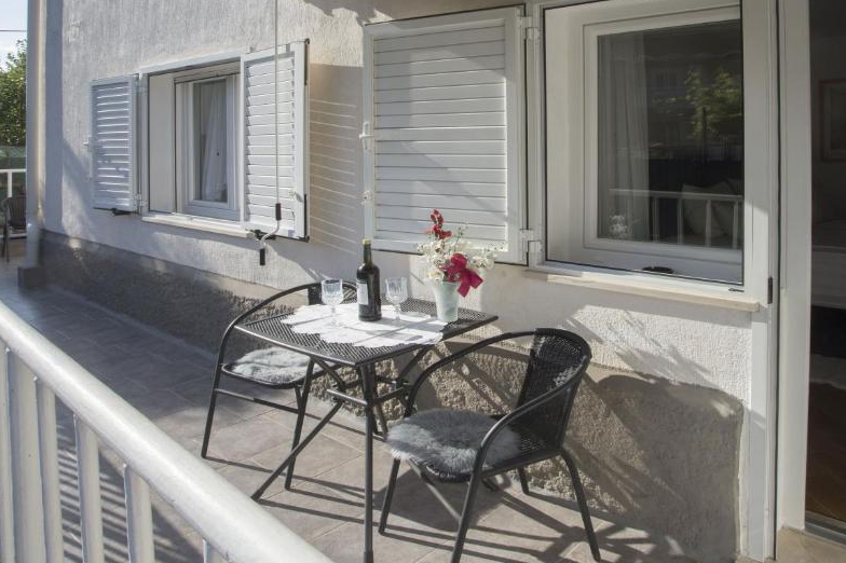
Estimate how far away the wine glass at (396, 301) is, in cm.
324.2
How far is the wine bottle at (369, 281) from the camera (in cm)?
320.1
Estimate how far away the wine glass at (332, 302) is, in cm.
328.7
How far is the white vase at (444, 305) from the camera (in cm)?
311.7
